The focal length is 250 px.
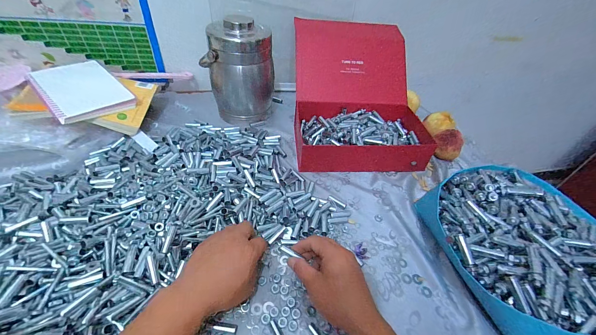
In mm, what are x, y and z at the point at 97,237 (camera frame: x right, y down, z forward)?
(-307, 108, 384)

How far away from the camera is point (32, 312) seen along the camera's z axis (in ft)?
1.028

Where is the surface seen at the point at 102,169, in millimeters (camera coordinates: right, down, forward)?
(-389, 4, 500)

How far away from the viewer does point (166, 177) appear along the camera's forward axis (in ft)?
1.497

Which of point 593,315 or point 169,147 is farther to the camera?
point 169,147

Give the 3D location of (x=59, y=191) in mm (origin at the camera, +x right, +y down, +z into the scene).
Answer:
(-425, 43, 448)

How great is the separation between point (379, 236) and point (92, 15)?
83.8 centimetres

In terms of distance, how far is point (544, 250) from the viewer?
343 millimetres

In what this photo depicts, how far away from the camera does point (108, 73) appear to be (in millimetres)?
622

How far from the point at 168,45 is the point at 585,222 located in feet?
3.193

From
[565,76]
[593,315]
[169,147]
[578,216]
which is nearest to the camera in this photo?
[593,315]

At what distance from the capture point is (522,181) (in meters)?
0.458

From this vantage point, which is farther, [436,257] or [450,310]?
[436,257]

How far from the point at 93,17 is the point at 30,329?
26.59 inches

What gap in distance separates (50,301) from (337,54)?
2.346 feet

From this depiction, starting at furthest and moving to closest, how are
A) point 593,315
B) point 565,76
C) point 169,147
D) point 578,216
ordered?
point 565,76
point 169,147
point 578,216
point 593,315

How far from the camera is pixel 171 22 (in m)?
0.670

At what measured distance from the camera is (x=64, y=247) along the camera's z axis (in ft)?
1.206

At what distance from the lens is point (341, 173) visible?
0.578 meters

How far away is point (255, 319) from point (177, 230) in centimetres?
17.2

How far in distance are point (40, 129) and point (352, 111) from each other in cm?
71.5

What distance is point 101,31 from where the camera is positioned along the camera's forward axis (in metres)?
0.647

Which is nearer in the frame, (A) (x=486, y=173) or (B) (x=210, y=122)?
(A) (x=486, y=173)
